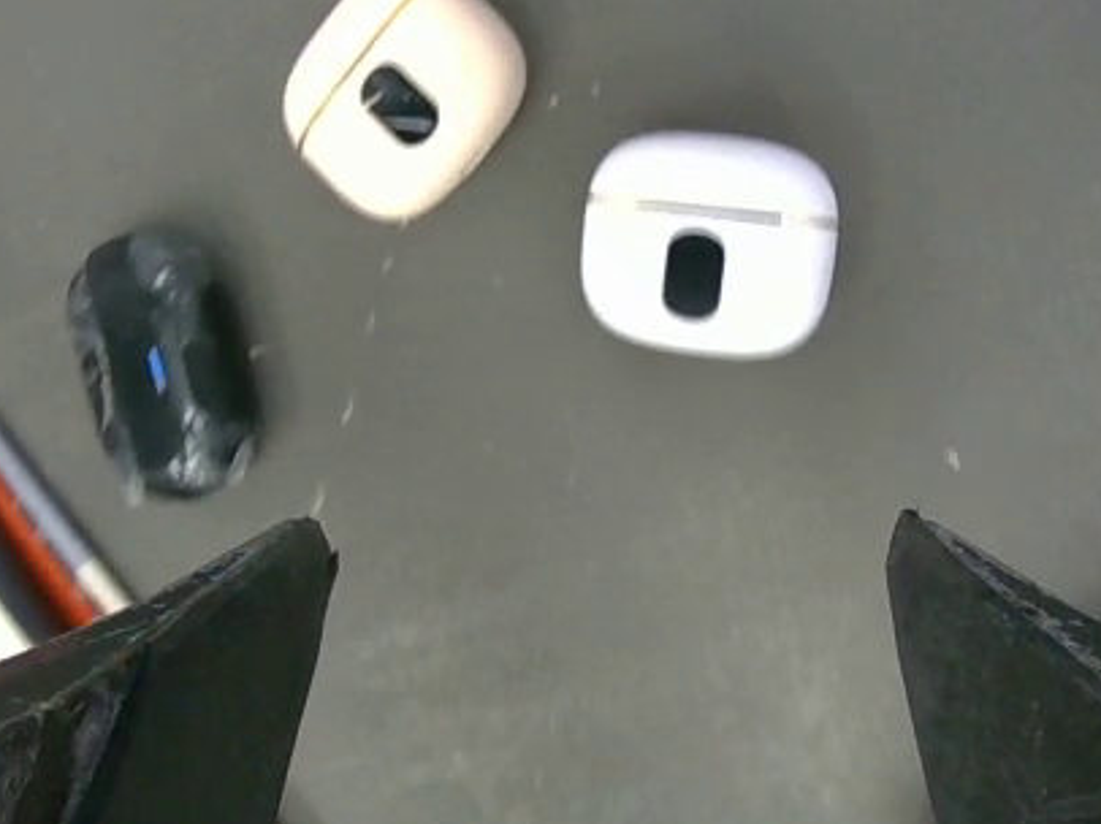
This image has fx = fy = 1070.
> How far do you reckon the black charging case at (164, 361) is from the white charging case at (709, 242)?
0.134m
> How wide does the hand have to open to take the white charging case at (709, 242)?
0.052m
> For the cream charging case at (402, 85), is its width over 0.1m?
No
